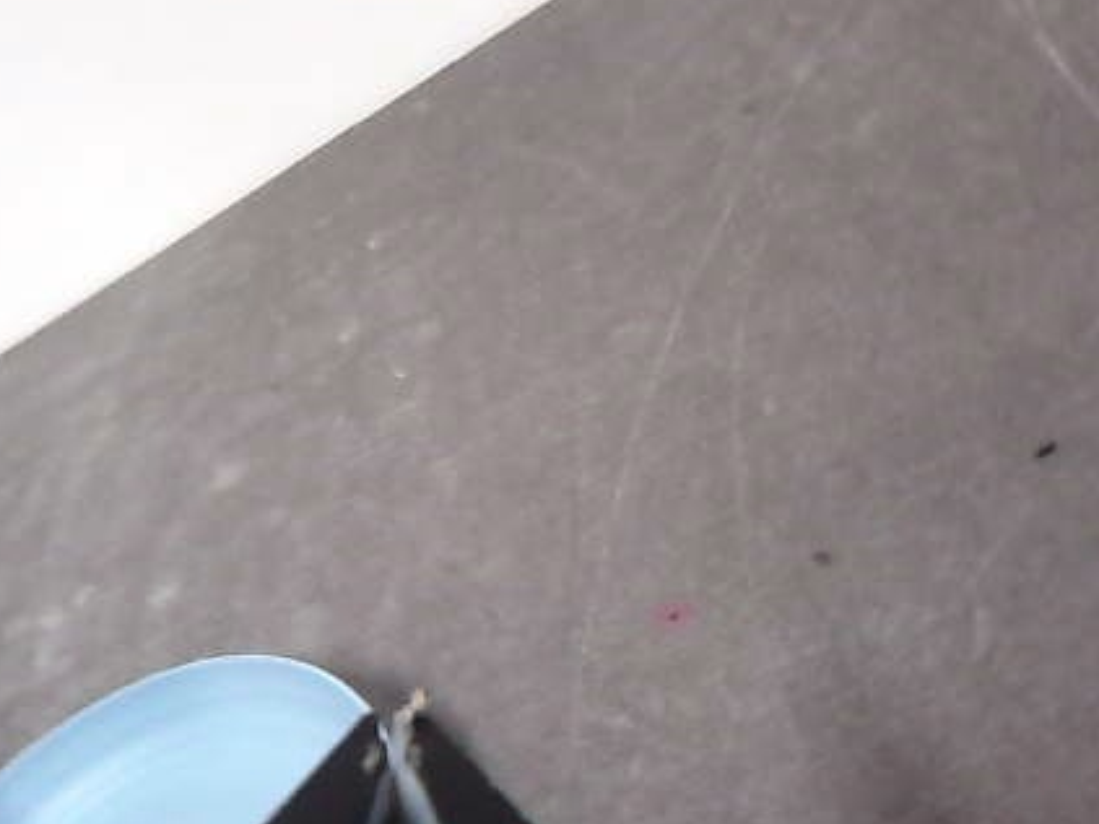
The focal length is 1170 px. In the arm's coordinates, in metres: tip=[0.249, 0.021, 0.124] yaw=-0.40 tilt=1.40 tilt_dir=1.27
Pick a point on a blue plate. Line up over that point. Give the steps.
Blue plate: at (128, 817)
Going straight down, the gripper lands: below the image
Offset right in the image ≈ -0.152 m
Offset up in the image ≈ 0.143 m
Image right, in the arm's axes = (cos(yaw), sin(yaw)) = (cos(-0.40), sin(-0.40)) = (0.921, -0.389)
Image up, in the arm's axes = (-sin(yaw), cos(yaw)) = (0.389, 0.921)
Move = offset right · image right + offset up · image up = -0.152 · (0.921, -0.389) + 0.143 · (0.389, 0.921) = (-0.084, 0.191) m
Goal = tip + move = (0.249, 0.021) + (-0.084, 0.191) = (0.165, 0.212) m
Length of the move = √((-0.084)² + 0.191²) = 0.209 m
Lined up already (within 0.02 m)? 0.209 ≥ 0.02, so no
